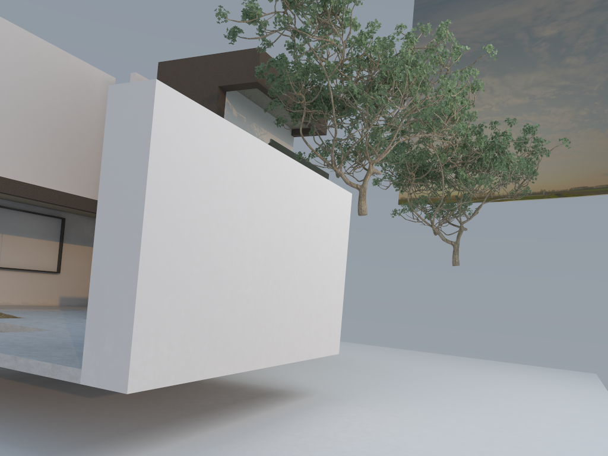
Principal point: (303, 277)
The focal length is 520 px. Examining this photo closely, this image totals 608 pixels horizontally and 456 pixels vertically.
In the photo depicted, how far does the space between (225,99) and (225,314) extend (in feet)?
26.1

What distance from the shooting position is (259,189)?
211 inches

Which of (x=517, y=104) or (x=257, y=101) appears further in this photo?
(x=517, y=104)

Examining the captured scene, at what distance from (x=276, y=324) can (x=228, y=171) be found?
1.87 m

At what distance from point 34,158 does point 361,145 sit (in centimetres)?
709

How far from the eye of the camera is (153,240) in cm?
402

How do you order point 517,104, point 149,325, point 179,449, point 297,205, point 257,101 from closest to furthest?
1. point 149,325
2. point 179,449
3. point 297,205
4. point 257,101
5. point 517,104

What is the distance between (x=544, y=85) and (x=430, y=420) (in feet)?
54.3

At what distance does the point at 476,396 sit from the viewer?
28.6ft

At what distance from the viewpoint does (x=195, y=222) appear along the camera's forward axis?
4.45 m

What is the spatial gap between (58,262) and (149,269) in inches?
364

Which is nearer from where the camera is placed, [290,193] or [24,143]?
[290,193]

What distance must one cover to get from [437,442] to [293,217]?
9.71ft

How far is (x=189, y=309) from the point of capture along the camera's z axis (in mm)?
4456

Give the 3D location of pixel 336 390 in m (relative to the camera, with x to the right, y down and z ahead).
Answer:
(0.52, 1.78, 8.25)

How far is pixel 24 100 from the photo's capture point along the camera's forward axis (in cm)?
1112

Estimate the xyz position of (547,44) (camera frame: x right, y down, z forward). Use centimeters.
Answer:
(878, -841, 1893)

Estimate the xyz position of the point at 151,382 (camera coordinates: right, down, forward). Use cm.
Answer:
(-119, 82, 409)

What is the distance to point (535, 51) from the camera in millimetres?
19207

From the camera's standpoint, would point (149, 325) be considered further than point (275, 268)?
No

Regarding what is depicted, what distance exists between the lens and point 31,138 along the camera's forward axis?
11.3m

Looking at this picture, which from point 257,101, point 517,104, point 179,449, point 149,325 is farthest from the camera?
point 517,104

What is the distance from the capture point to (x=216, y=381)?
814 cm
